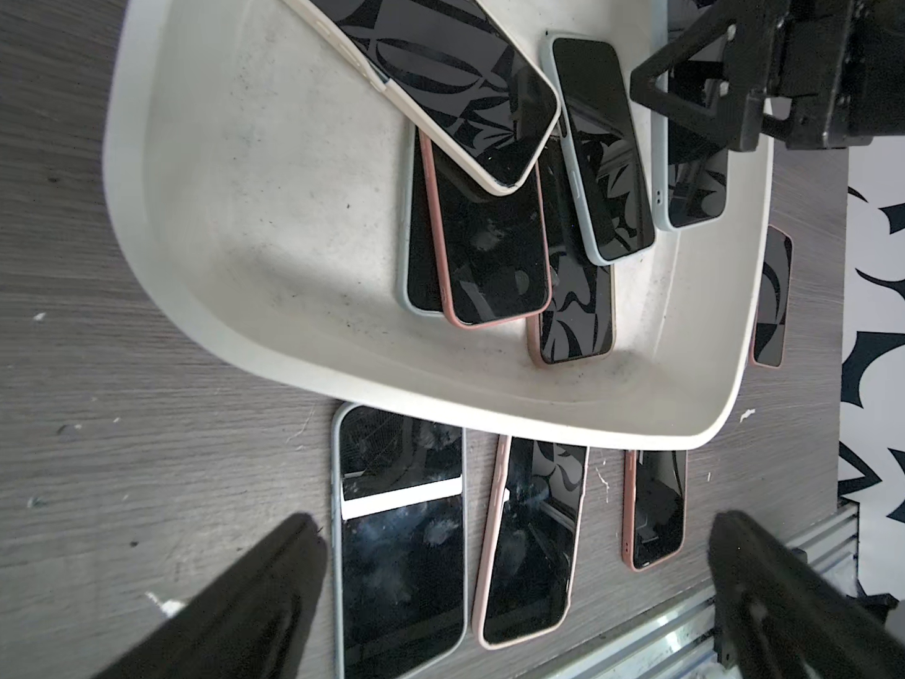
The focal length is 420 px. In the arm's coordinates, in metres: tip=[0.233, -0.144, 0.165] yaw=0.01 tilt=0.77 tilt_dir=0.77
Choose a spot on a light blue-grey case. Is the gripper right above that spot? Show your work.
Light blue-grey case: at (692, 182)
Going straight down, the gripper lands at: (341, 418)
Error right in the image ≈ 0.180 m
Error up in the image ≈ 0.125 m
Image right, in the arm's axes = (cos(yaw), sin(yaw)) = (cos(0.01), sin(0.01)) = (1.000, 0.010)
Image up, in the arm's axes = (-sin(yaw), cos(yaw)) = (-0.010, 1.000)
Move = error right * image right + error up * image up = 0.180 * (1.000, 0.010) + 0.125 * (-0.010, 1.000) = (0.179, 0.127) m
Goal = tip + move = (0.233, -0.144) + (0.179, 0.127) = (0.412, -0.017) m
Distance to move = sqrt(0.179^2 + 0.127^2) = 0.219 m
Lined up (within 0.02 m)? 0.219 >= 0.02, so no
